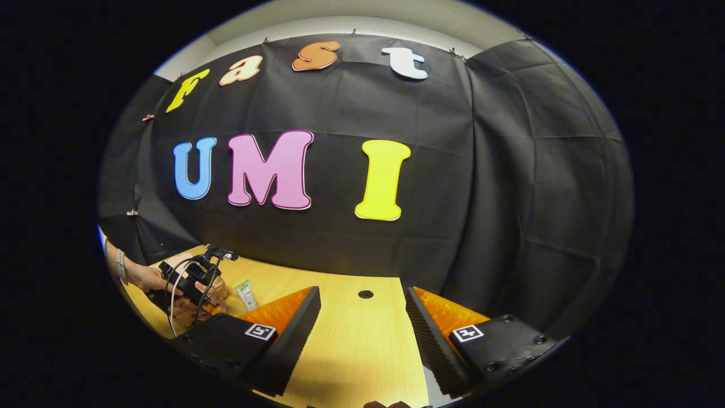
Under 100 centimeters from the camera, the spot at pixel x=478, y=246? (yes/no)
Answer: yes
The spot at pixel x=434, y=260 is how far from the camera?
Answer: 68.7 centimeters
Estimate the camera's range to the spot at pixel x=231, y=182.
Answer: 55.6 centimeters
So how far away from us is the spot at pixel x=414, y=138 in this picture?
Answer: 58.6 centimeters
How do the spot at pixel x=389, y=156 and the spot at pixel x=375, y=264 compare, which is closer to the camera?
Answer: the spot at pixel x=389, y=156
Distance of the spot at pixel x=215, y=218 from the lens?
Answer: 59.6 centimeters
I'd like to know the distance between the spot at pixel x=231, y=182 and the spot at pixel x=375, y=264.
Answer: 67.9 centimeters
